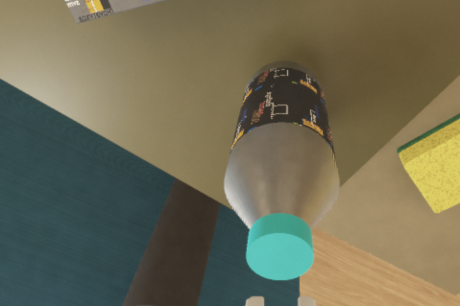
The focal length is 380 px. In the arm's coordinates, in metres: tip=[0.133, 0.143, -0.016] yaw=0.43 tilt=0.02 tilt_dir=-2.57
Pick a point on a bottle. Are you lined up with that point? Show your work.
Bottle: pixel (281, 168)
Where the gripper would land: (282, 236)
Gap right in the picture ≈ -0.001 m
Gap up in the picture ≈ 0.010 m
Picture right, in the arm's axes = (cos(yaw), sin(yaw)) = (cos(0.43), sin(0.43)) = (0.909, 0.417)
Picture up, in the arm's axes = (-sin(yaw), cos(yaw)) = (-0.417, 0.909)
Move = gap right * picture right + gap up * picture up = -0.001 * (0.909, 0.417) + 0.010 * (-0.417, 0.909) = (-0.005, 0.009) m
Target = tip + move = (0.133, 0.143) + (-0.005, 0.009) = (0.128, 0.152) m
Distance to move = sqrt((-0.005)^2 + 0.009^2) = 0.010 m
Lined up (within 0.02 m)? 0.010 < 0.02, so yes
